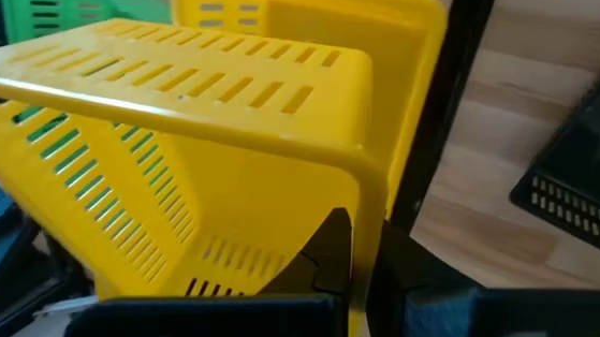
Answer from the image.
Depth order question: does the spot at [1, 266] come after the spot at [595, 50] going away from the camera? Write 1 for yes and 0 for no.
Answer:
1
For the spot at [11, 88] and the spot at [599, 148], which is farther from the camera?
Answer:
The spot at [599, 148]
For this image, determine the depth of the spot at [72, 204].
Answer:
14.5 centimetres
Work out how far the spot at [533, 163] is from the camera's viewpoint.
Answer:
28.8 centimetres
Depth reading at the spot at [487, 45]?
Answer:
27.6 centimetres
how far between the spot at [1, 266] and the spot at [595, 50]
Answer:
92.7 centimetres
